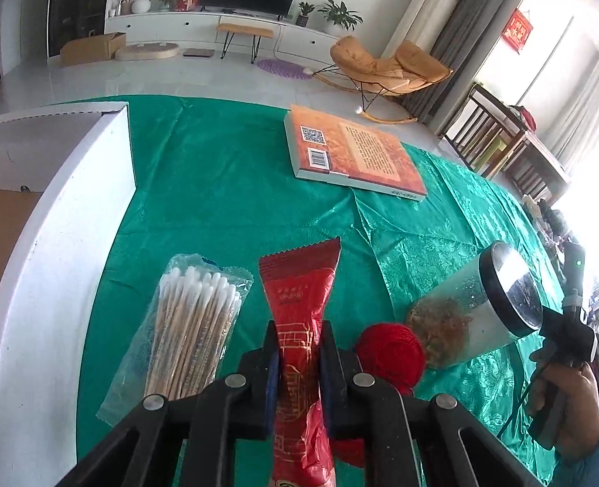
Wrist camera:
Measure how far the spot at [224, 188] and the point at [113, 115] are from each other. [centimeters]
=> About 14.5 centimeters.
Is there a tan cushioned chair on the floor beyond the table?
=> Yes, a tan cushioned chair stands on the floor beyond the table.
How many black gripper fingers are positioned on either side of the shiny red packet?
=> Two fingers
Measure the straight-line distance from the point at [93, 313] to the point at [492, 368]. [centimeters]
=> About 42.3 centimeters.
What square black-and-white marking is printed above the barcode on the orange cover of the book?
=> A QR code
